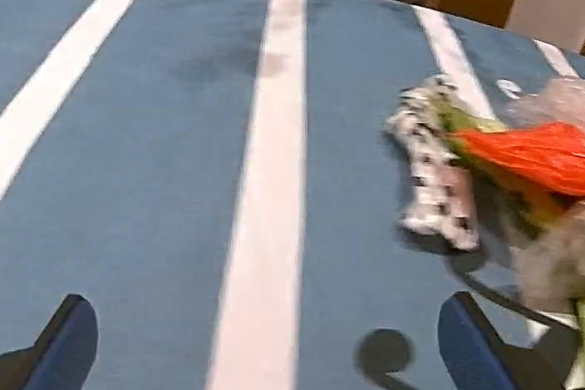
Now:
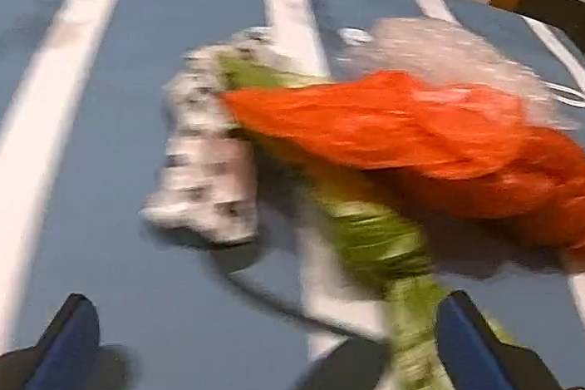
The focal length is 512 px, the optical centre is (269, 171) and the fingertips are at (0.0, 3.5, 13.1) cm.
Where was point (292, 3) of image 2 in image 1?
[452, 53]
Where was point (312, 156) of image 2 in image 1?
[534, 185]
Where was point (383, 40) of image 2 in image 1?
[551, 96]
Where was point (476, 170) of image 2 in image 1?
out of view
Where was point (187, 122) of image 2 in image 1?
[418, 151]
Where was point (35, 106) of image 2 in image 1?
[269, 127]
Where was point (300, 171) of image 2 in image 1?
[519, 197]
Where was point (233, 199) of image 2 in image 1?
[464, 215]
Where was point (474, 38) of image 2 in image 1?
out of view
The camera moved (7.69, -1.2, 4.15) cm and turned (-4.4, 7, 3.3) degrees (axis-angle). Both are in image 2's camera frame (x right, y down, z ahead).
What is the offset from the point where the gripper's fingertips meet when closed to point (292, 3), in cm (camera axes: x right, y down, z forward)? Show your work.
Match in image 1: (452, 53)
Lens distortion: too large to triangulate
Depth ≈ 34.8 cm
Right of the camera ≈ 1.6 cm
Down from the camera ≈ -11.8 cm
Offset = (right, down, depth) - fingertips = (1.6, -11.8, 34.8) - (0.0, 3.5, 13.1) = (1.6, -15.3, 21.7) cm
If I closed now, would that point be between the fingertips? no
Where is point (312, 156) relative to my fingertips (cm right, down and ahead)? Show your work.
Match in image 1: (534, 185)
Lens distortion: too large to triangulate
Depth ≈ 18.7 cm
Right of the camera = (x - centre x) · depth / focal length = (312 - 269) · 18.7 / 512 = 1.6 cm
Down from the camera = (y - centre y) · depth / focal length = (156 - 171) · 18.7 / 512 = -0.5 cm
Offset = (right, down, depth) - fingertips = (1.6, -0.5, 18.7) - (0.0, 3.5, 13.1) = (1.6, -4.0, 5.6) cm
If I closed now, would that point be between the fingertips? no
